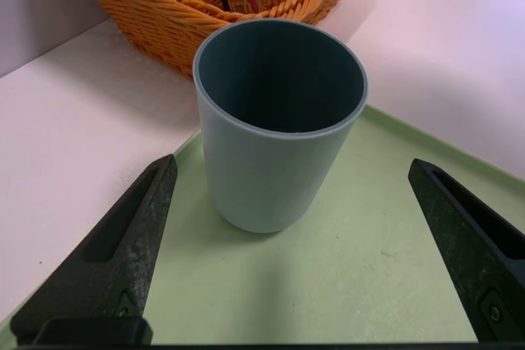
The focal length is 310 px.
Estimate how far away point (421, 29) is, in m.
0.360
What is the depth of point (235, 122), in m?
0.109
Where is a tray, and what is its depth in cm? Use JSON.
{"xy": [339, 280], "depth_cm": 18.9}
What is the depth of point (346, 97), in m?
0.141
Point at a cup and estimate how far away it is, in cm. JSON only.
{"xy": [280, 76], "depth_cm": 16.5}
